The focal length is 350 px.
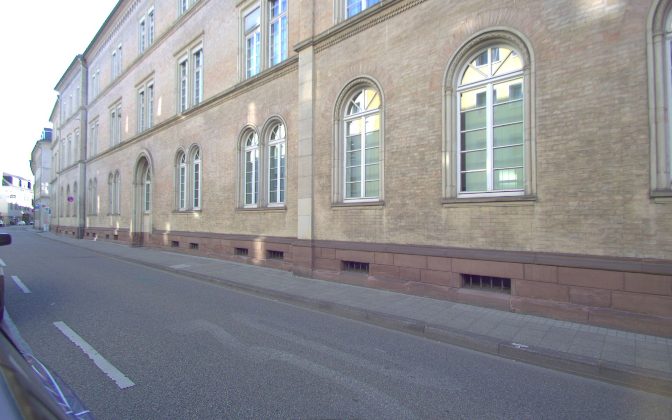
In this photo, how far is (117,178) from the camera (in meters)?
22.3

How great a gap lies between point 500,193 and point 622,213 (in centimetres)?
166

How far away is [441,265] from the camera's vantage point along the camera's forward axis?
6358mm

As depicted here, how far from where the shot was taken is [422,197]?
6.77m

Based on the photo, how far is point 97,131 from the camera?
86.0 feet

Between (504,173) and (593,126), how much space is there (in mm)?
1681

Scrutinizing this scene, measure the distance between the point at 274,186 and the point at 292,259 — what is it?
277cm

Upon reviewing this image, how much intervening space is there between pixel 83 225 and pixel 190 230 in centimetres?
1884

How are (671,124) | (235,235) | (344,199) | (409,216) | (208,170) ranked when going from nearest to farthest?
(671,124)
(409,216)
(344,199)
(235,235)
(208,170)

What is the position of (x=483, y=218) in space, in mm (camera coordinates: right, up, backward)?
(2599, -155, -5938)

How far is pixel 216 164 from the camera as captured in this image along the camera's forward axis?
42.8ft

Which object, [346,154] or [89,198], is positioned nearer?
[346,154]

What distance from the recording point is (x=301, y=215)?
9.05 metres

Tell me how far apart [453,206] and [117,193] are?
22.5 m

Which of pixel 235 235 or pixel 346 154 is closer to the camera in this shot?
pixel 346 154

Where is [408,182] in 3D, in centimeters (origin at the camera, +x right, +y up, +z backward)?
(156, 51, -697)

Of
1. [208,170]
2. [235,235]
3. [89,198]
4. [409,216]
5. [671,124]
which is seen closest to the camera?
[671,124]

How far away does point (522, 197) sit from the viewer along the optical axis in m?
5.49

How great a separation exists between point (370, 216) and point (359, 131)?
2.39 meters

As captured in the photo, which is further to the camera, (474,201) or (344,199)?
(344,199)

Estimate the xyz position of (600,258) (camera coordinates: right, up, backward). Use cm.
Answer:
(372, -67, -483)

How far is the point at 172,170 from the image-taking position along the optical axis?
52.0 feet

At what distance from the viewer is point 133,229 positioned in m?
19.3
